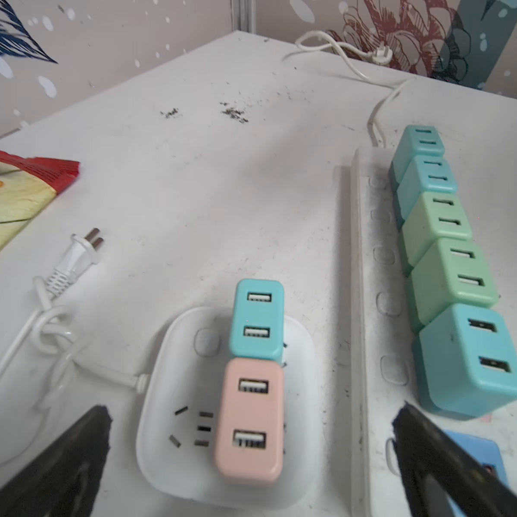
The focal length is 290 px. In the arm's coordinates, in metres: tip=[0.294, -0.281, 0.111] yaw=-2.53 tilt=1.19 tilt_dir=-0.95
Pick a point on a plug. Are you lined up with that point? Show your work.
Plug: pixel (250, 417)
Where the gripper would land if lowered straight down: (249, 437)
Error right in the image ≈ 0.000 m
Error up in the image ≈ 0.006 m
Image right, in the arm's axes = (cos(yaw), sin(yaw)) = (cos(-2.53), sin(-2.53)) = (-0.819, -0.574)
Image up, in the arm's axes = (-sin(yaw), cos(yaw)) = (0.574, -0.819)
Move = error right * image right + error up * image up = 0.000 * (-0.819, -0.574) + 0.006 * (0.574, -0.819) = (0.003, -0.005) m
Target = tip + move = (0.294, -0.281) + (0.003, -0.005) = (0.297, -0.286) m
Length of the move = sqrt(0.003^2 + (-0.005)^2) = 0.006 m
Lined up (within 0.02 m)? 0.006 < 0.02, so yes
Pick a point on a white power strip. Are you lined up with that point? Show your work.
White power strip: pixel (175, 431)
Where the gripper would land if lowered straight down: (249, 437)
Error right in the image ≈ -0.041 m
Error up in the image ≈ 0.013 m
Image right, in the arm's axes = (cos(yaw), sin(yaw)) = (cos(-2.53), sin(-2.53)) = (-0.819, -0.574)
Image up, in the arm's axes = (-sin(yaw), cos(yaw)) = (0.574, -0.819)
Move = error right * image right + error up * image up = -0.041 * (-0.819, -0.574) + 0.013 * (0.574, -0.819) = (0.041, 0.013) m
Target = tip + move = (0.294, -0.281) + (0.041, 0.013) = (0.335, -0.268) m
Length of the move = sqrt(0.041^2 + 0.013^2) = 0.043 m
Lined up (within 0.02 m)? 0.043 >= 0.02, so no
